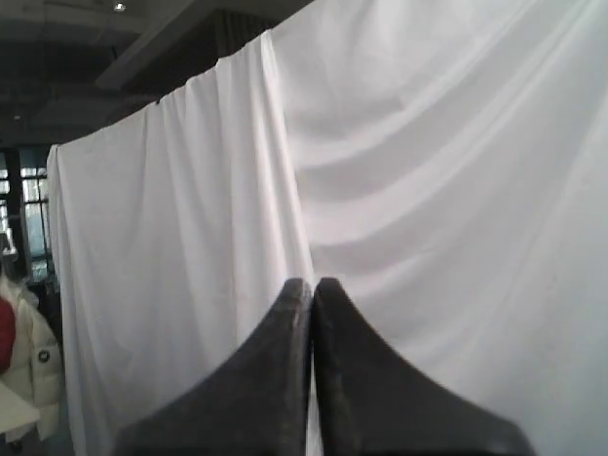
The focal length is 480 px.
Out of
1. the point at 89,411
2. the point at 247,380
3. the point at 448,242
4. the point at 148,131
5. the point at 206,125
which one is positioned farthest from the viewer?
the point at 89,411

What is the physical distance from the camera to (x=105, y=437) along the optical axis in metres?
1.892

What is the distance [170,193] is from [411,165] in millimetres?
782

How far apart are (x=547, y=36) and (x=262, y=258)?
0.662m

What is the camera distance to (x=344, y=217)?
90.6 centimetres

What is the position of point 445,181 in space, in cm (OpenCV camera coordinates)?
(22.3, -7.3, 75.4)

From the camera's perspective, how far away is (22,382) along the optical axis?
2212mm

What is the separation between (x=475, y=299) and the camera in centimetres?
74.3

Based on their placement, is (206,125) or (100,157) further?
(100,157)

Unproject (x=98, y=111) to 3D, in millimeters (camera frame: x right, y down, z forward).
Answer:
(-1942, -1105, 4544)

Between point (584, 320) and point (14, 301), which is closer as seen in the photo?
point (584, 320)

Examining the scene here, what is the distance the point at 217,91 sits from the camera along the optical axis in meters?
1.123

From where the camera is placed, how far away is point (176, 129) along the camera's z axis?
128.0 centimetres

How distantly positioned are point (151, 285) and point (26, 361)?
116.7 centimetres

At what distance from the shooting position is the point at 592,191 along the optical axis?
1.966ft

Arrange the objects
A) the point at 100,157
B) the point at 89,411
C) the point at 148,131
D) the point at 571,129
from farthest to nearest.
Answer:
the point at 89,411 > the point at 100,157 > the point at 148,131 > the point at 571,129

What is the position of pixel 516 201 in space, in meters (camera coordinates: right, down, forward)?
(0.299, -0.038, 0.676)

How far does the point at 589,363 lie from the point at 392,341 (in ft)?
1.046

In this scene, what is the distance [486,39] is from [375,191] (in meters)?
0.298

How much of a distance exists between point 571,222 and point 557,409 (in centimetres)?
25.7

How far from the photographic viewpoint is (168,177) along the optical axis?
4.418ft

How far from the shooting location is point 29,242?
4.123 metres

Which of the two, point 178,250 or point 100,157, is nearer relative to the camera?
point 178,250
